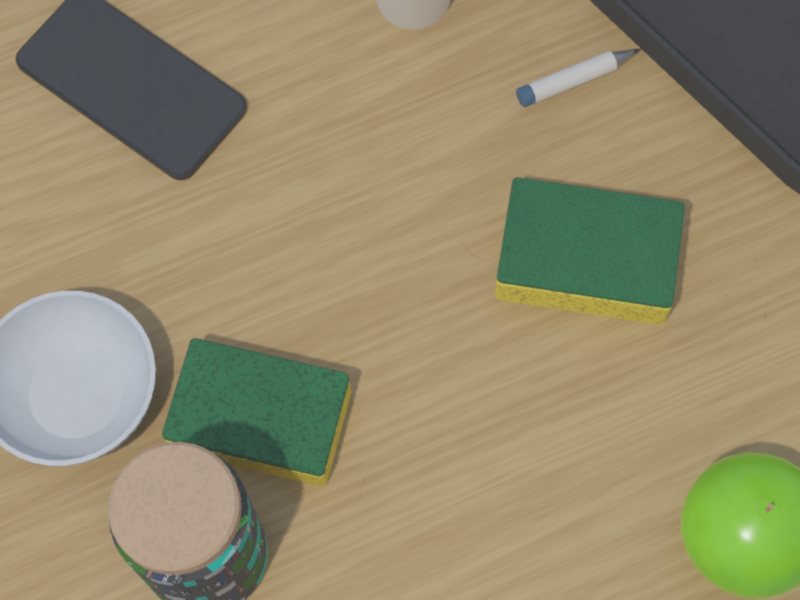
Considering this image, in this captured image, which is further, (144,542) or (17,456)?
(17,456)

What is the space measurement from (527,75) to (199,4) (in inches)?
8.95

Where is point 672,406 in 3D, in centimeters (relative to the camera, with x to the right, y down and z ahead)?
(16.8, 6.5, 100.2)

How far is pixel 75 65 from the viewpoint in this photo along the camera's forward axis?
1.081 m

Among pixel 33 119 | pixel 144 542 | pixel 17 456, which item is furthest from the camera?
pixel 33 119

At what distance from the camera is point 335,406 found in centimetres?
97.2

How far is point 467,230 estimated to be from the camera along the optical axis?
1.044 m

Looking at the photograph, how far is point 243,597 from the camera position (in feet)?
3.124

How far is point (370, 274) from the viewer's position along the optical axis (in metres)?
1.035

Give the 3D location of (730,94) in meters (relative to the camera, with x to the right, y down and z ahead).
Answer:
(0.217, -0.135, 1.071)

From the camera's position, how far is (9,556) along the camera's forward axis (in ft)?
3.207

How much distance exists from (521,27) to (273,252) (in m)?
0.229

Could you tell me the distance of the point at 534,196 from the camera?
1.011 meters

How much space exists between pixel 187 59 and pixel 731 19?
36.4 centimetres

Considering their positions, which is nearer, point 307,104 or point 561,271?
point 561,271

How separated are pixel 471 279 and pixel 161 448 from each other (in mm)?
260

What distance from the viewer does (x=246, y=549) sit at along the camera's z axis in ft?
2.901
